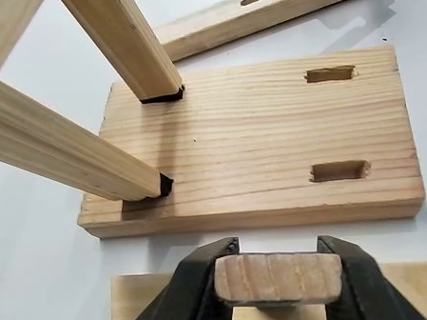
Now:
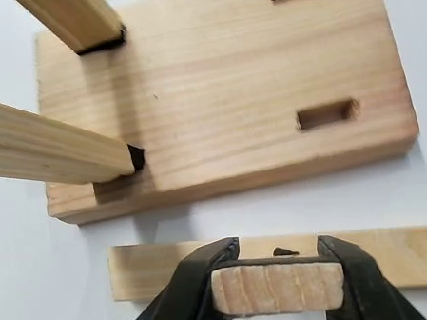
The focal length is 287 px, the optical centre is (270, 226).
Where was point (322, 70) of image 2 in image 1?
[340, 135]
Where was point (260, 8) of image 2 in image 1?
[295, 84]
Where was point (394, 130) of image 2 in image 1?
[401, 192]
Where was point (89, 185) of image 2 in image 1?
[119, 202]
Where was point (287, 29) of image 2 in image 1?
[314, 101]
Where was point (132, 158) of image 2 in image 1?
[161, 184]
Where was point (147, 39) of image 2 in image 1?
[199, 98]
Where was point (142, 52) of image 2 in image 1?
[192, 107]
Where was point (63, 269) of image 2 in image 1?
[75, 275]
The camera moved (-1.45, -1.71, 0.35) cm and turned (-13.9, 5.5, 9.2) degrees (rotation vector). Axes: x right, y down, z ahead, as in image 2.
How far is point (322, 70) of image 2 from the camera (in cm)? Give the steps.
Same point in image 1: (340, 135)
Lens distortion: small
Corrected for the turn = (340, 135) rotated by (13.9, -5.5, -9.2) degrees = (295, 44)
Shift in x = 295 - 322 = -27 px
Pixels from centre = 295 - 270 = 25 px
Depth = (focal length * move right - pixels from centre * move ahead) / shift = (287 * (-1.45) - 25 * 0.35) / (-27) = (-416.15 - 8.75) / (-27) = -424.9 / (-27) = 15.7 cm
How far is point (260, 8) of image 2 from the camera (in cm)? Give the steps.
Same point in image 1: (295, 84)
Lens distortion: small
Corrected for the turn = (295, 84) rotated by (13.9, -5.5, -9.2) degrees = (236, -17)
Shift in y = -17 - 8 = -25 px
Pixels from centre = -17 - 226 = -243 px
Depth = (focal length * move down - pixels from centre * move ahead) / shift = (287 * (-1.71) - (-243) * 0.35) / (-25) = (-490.77 - (-85.05)) / (-25) = -405.72 / (-25) = 16.2 cm
